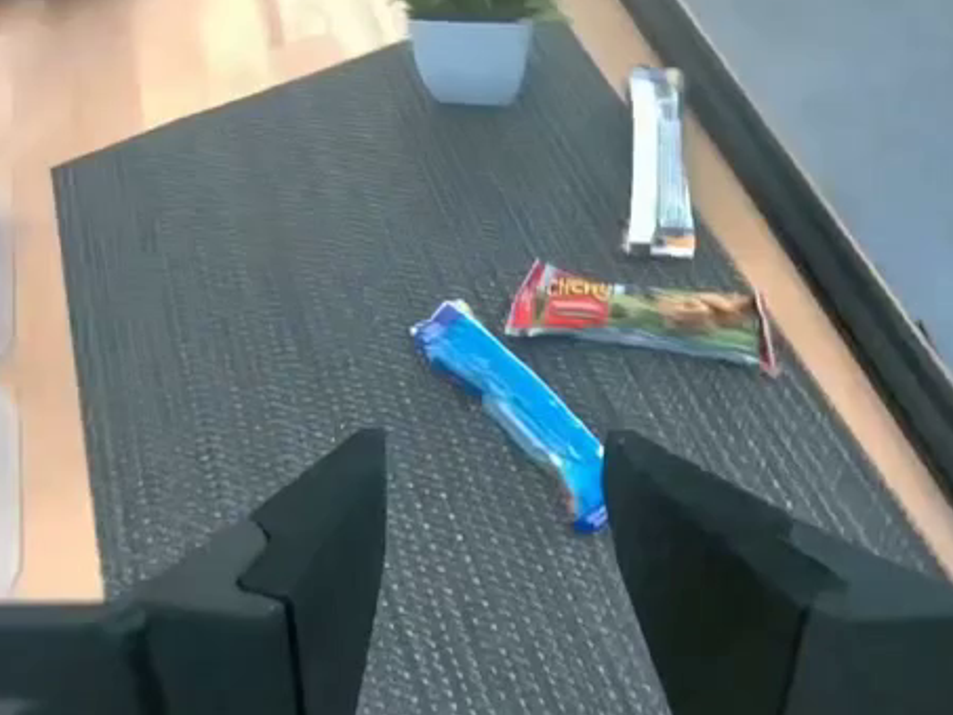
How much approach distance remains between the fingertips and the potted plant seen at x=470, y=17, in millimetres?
322
